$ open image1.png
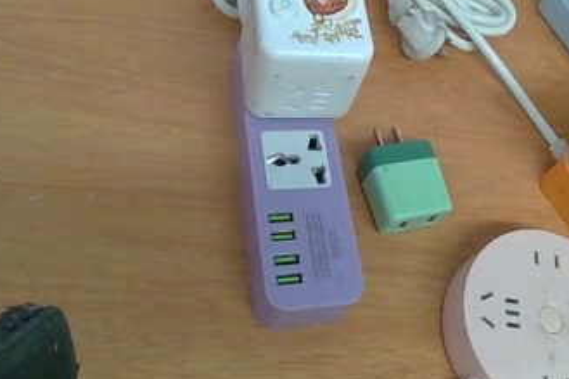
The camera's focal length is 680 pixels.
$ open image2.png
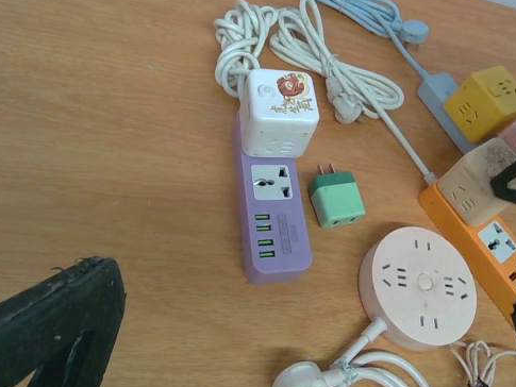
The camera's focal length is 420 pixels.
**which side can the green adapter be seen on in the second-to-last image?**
Right

